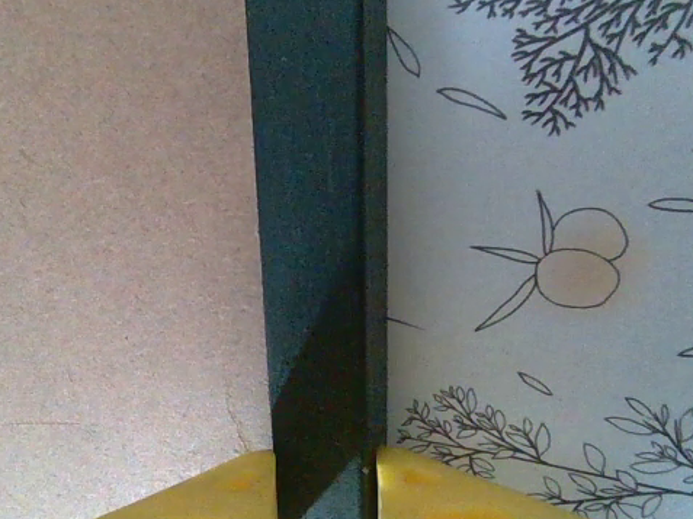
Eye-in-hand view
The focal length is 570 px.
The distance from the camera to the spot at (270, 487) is 7.7 centimeters.
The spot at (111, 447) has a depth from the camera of 11.7 centimeters.
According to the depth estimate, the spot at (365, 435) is 8.8 centimeters from the camera.
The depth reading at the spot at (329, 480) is 9.2 centimeters.
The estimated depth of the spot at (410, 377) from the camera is 9.4 centimeters.
